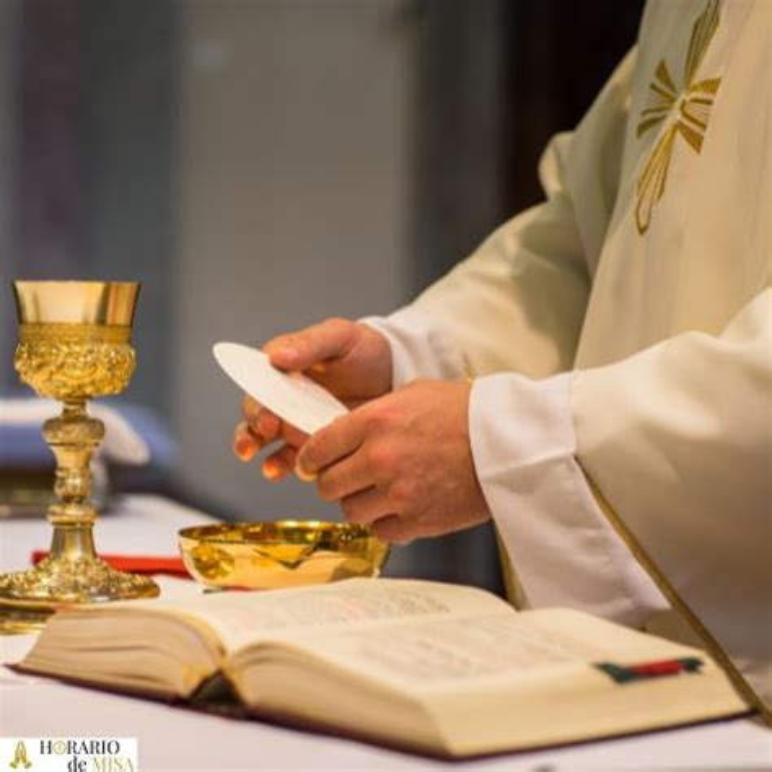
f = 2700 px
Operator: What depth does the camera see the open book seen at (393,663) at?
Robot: The open book seen at (393,663) sits about 140.1 centimetres away.
